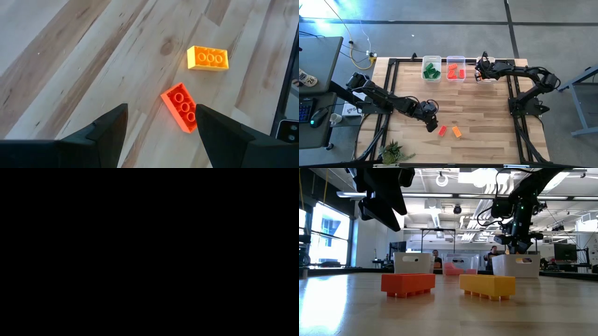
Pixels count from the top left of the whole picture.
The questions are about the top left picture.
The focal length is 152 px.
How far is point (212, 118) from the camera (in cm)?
8.2
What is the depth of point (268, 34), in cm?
32.3
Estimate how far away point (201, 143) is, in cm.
23.6
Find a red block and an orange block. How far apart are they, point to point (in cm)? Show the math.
Red block: pixel (183, 107), depth ≈ 21.8 cm
Orange block: pixel (208, 58), depth ≈ 24.3 cm
Difference in the image plane ≈ 8.8 cm
Depth difference = 24.3 − 21.8 = 2.5 cm
Distance = √(difference in the image plane² + depth difference²) = √(8.8² + 2.5²) = 9.1 cm
